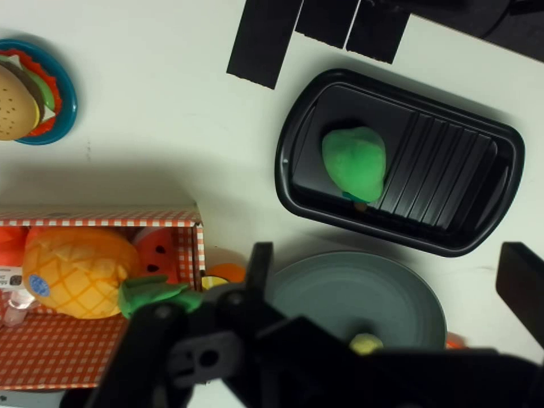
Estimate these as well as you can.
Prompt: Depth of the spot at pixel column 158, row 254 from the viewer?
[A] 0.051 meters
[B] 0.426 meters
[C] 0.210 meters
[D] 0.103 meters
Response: [B] 0.426 meters

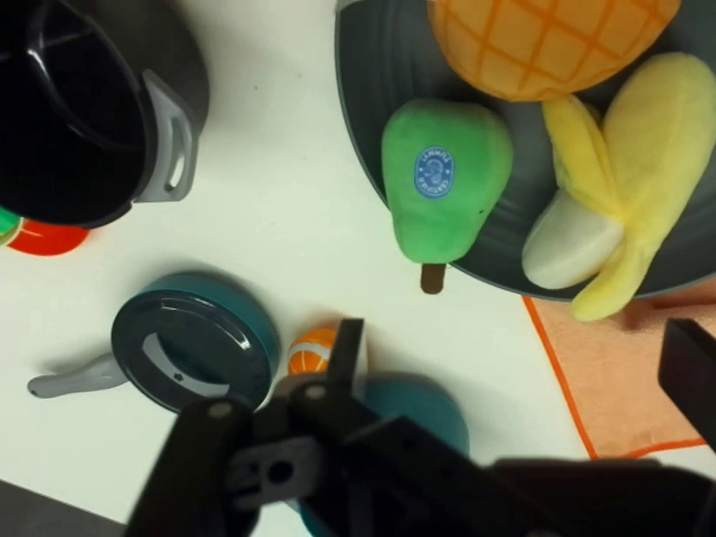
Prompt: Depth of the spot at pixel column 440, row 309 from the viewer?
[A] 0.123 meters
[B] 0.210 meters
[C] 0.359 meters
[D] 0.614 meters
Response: [C] 0.359 meters

